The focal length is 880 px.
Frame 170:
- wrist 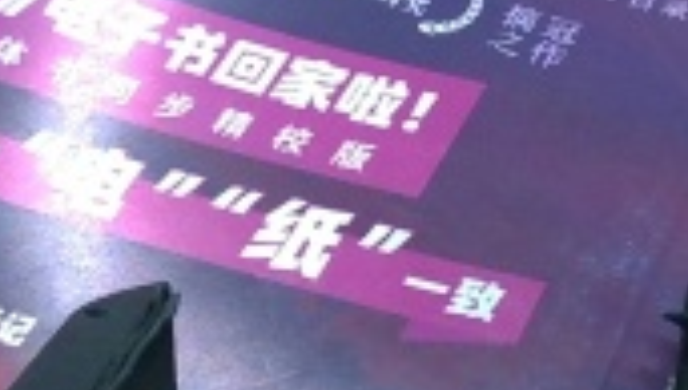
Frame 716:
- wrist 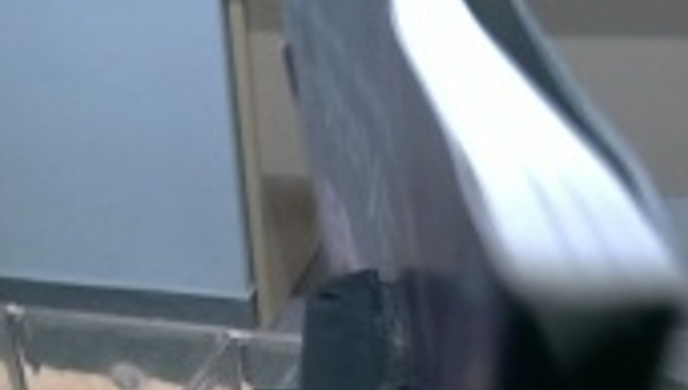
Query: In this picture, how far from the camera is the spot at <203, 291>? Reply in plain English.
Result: The depth of the spot at <203, 291> is 1749 mm.
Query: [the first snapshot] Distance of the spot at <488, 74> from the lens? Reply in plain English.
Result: From the lens, the spot at <488, 74> is about 135 mm away.
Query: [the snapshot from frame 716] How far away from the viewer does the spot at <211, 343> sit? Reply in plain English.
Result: The camera is separated from the spot at <211, 343> by 288 mm.
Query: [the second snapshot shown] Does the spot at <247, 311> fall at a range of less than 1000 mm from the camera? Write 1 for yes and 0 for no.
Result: 0
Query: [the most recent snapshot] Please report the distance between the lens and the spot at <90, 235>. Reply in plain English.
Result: The distance between the lens and the spot at <90, 235> is 1738 mm.
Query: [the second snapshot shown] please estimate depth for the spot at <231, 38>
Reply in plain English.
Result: The z-distance from the camera to the spot at <231, 38> is 1528 mm.
